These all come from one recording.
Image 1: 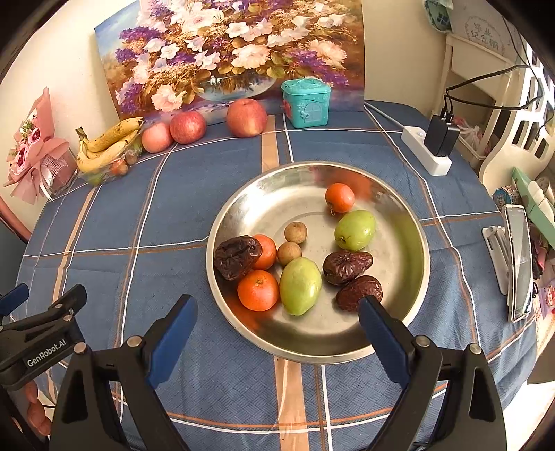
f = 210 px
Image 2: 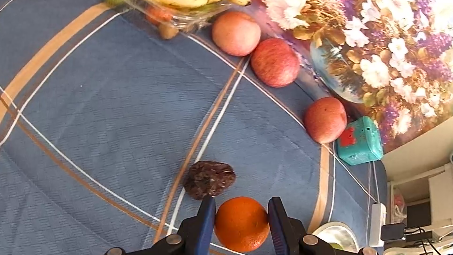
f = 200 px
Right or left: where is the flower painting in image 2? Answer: Right
